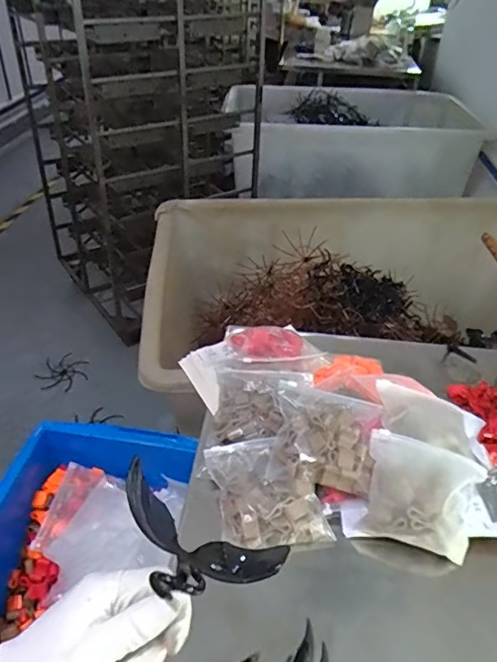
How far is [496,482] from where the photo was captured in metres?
0.672

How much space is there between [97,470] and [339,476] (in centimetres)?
46.2

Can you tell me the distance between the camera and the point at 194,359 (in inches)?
35.75

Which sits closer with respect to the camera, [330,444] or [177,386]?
[330,444]

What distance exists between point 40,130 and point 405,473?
2540mm

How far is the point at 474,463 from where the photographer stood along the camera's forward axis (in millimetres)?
665

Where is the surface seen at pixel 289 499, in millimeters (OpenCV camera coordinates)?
(52, 212, 650)

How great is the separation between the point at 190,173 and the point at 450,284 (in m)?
1.054

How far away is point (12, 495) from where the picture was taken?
2.834 feet

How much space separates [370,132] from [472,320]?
1019 millimetres

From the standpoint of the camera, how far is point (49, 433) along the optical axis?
85.1 cm

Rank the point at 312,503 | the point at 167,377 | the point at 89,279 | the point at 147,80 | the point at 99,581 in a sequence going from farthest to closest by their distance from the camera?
1. the point at 89,279
2. the point at 147,80
3. the point at 167,377
4. the point at 312,503
5. the point at 99,581

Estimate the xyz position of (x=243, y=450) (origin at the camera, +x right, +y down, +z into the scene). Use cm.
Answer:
(-0.7, 16.2, 70.3)

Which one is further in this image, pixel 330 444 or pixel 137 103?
pixel 137 103

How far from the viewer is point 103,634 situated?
1.024 ft

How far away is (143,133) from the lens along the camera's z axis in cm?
167.4

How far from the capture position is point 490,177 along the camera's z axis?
254.2 cm

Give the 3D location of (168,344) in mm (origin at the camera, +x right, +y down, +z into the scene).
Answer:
(-228, 39, 1465)

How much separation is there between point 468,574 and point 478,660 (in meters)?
0.099

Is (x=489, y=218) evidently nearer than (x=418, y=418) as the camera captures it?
No

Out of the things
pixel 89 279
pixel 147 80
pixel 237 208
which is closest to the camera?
pixel 237 208

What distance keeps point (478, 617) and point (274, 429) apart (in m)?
0.321

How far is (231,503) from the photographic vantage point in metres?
0.647
